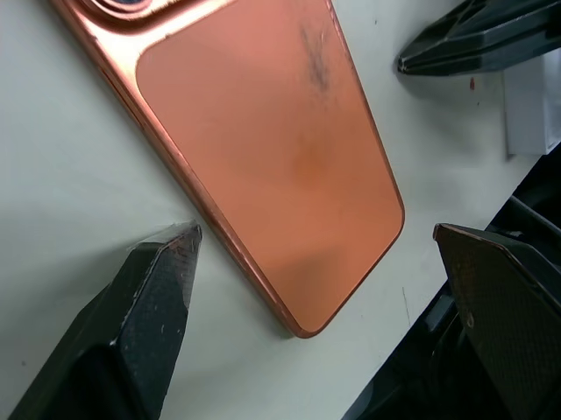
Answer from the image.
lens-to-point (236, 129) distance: 0.098 m
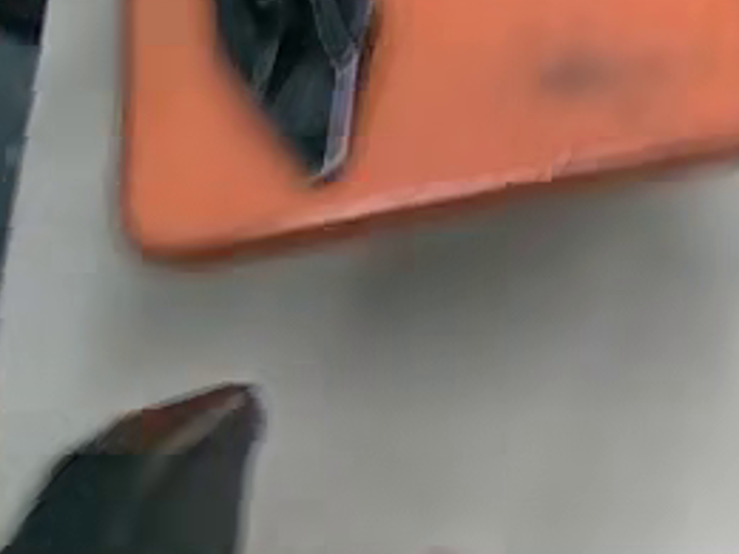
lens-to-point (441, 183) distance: 0.156 m
